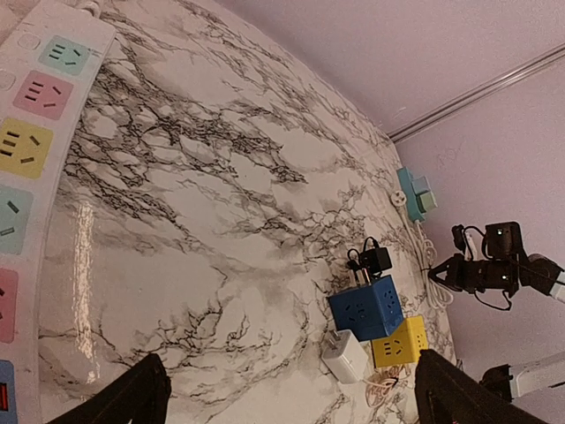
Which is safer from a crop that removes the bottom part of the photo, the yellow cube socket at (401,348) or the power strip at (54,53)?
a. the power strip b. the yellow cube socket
a
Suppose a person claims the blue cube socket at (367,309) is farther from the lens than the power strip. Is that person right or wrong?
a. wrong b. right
b
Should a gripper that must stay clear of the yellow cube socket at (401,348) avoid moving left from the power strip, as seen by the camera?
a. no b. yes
a
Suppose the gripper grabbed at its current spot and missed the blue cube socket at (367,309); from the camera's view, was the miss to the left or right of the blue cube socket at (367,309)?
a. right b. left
b
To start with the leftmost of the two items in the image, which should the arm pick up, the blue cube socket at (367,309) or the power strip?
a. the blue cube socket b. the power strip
b
